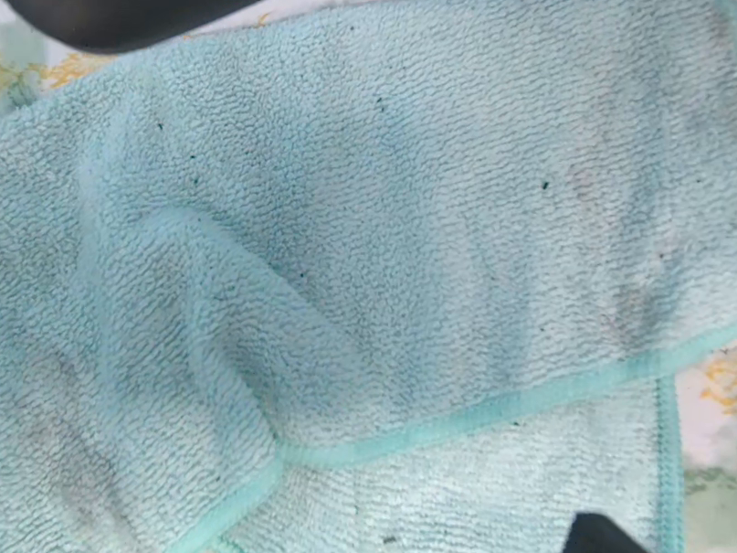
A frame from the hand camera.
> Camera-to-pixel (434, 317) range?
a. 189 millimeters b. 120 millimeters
a. 189 millimeters
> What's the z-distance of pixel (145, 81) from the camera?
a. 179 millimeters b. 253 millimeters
a. 179 millimeters
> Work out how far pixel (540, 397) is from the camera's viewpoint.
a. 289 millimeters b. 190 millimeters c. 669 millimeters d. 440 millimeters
b. 190 millimeters
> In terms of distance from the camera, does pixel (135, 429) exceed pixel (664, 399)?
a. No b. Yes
a. No
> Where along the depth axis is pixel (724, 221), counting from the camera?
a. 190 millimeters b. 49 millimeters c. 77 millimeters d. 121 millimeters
a. 190 millimeters
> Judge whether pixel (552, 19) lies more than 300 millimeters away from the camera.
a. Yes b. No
b. No
